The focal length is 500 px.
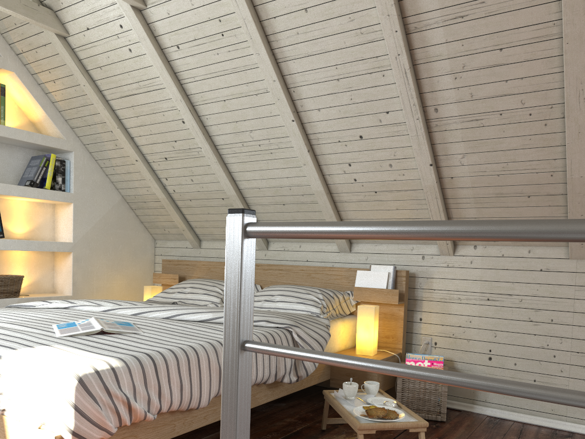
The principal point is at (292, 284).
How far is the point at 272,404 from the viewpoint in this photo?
258 centimetres

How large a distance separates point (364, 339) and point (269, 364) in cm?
71

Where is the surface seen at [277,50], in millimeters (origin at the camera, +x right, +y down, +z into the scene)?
(-66, -1022, 2193)

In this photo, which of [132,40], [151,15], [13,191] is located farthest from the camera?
[13,191]

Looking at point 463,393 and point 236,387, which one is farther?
point 463,393

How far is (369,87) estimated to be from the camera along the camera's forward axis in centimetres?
214

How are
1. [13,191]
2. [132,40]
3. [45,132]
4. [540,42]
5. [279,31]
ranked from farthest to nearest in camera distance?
[45,132] → [13,191] → [132,40] → [279,31] → [540,42]

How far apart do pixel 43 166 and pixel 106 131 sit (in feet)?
1.50

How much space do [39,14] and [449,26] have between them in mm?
1990

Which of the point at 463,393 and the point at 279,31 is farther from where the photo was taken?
the point at 463,393

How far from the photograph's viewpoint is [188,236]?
11.7 ft

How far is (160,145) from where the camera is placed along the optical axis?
3.00 meters

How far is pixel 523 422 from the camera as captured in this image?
2425 mm

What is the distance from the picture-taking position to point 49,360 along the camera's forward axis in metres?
1.39

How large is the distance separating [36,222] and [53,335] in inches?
74.2

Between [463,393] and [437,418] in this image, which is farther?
[463,393]

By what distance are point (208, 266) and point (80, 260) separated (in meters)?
0.85

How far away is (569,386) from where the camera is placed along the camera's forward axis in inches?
92.3

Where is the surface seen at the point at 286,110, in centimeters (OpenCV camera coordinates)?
(-3, -82, 236)

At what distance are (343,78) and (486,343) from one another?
4.79ft

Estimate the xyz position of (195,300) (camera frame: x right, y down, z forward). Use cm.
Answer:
(-59, 10, 305)

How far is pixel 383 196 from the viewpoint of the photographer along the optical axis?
101 inches

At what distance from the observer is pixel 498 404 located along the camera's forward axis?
252cm
